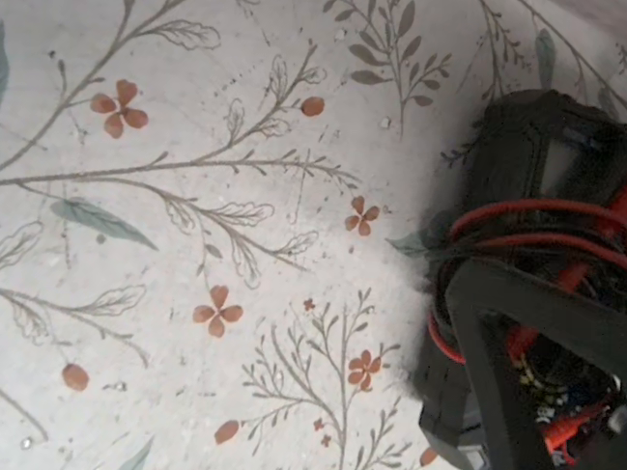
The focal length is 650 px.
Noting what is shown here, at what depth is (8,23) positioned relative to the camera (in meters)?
0.156

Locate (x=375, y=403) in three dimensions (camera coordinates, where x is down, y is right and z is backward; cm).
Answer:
(5.4, 2.2, -23.1)

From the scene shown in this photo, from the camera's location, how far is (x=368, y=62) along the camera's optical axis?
20.5 centimetres

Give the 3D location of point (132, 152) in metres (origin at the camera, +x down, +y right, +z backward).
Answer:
(-0.021, -0.049, -0.176)

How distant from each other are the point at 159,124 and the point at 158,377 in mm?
68

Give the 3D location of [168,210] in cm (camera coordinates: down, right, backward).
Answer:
(-0.7, -4.1, -18.4)

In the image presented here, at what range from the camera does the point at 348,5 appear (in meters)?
0.198

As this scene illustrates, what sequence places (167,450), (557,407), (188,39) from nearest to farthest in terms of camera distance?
(188,39) < (167,450) < (557,407)

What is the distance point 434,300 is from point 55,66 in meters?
0.137

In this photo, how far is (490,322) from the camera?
195 mm

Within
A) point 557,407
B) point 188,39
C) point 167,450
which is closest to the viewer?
point 188,39

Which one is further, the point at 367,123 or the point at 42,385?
the point at 367,123

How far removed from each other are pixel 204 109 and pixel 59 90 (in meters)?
0.039

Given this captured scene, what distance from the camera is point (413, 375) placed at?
0.777ft

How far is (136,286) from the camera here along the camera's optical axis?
0.184 metres

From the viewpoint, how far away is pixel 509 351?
0.660 feet

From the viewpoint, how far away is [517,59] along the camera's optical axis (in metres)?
0.234

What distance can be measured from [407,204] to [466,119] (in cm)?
3.7

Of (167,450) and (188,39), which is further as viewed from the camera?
(167,450)

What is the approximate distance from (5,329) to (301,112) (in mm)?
99

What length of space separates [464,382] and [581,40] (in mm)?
133

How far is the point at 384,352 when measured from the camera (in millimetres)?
229

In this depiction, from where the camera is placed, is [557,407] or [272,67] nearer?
[272,67]
